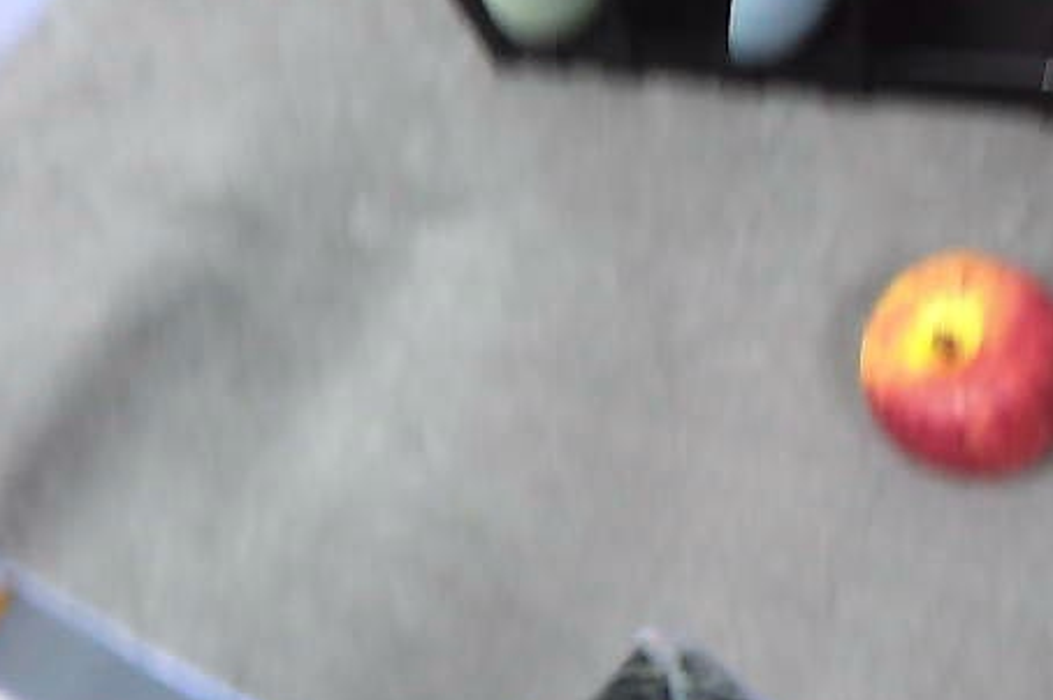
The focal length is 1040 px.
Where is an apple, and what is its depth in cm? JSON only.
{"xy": [966, 344], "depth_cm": 33.3}
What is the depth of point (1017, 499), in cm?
36.8
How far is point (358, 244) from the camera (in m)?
0.548
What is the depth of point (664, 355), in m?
0.447
